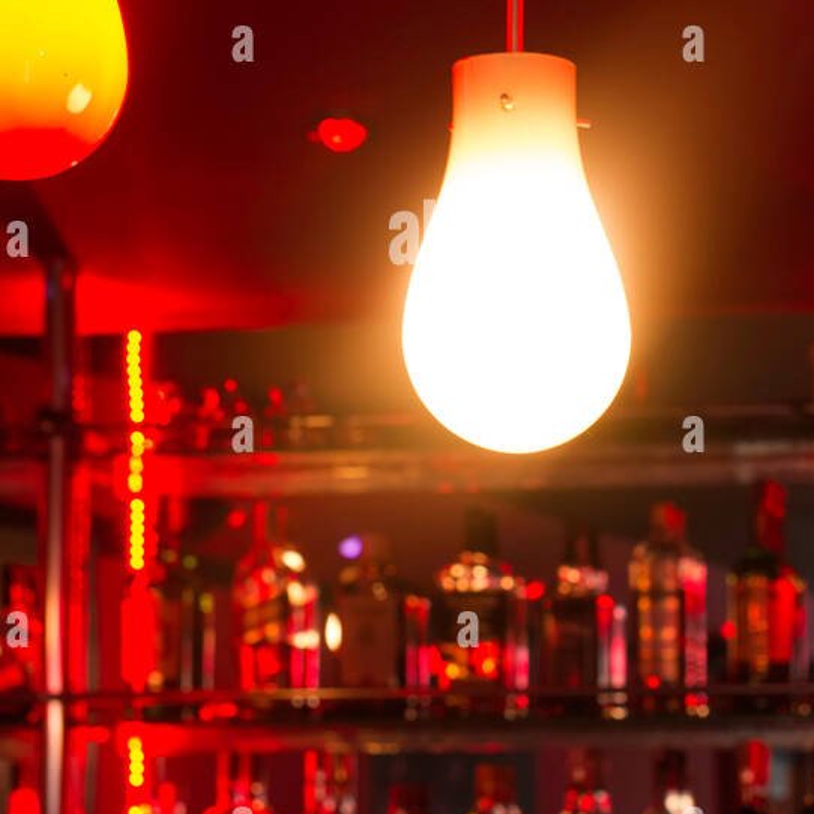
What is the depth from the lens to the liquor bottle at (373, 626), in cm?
332.8
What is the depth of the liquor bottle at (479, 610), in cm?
331.4
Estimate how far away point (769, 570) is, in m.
3.264
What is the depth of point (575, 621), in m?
3.283
